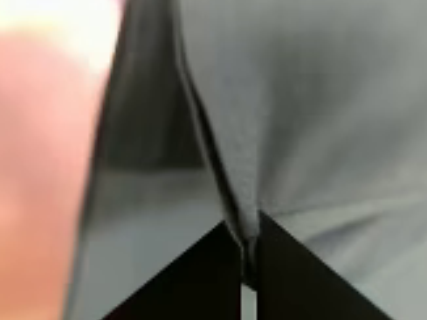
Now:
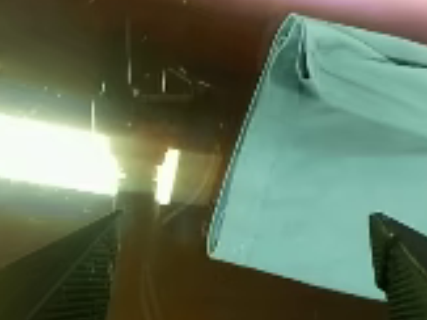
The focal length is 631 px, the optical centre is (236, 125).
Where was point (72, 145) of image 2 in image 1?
out of view
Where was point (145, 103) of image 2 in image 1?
out of view
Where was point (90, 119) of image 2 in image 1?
out of view
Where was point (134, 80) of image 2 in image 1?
out of view
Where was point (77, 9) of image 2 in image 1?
out of view
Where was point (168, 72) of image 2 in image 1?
out of view
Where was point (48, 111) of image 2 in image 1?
out of view
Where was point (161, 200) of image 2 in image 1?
out of view
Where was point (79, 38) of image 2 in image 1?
out of view
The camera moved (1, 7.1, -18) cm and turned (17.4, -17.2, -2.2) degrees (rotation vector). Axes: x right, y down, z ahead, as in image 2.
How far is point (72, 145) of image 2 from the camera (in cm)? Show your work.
In image 1: out of view, so can't triangulate
Depth by eye: about 35.7 cm
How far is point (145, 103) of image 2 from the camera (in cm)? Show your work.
In image 1: out of view, so can't triangulate
Depth by eye: about 35.9 cm
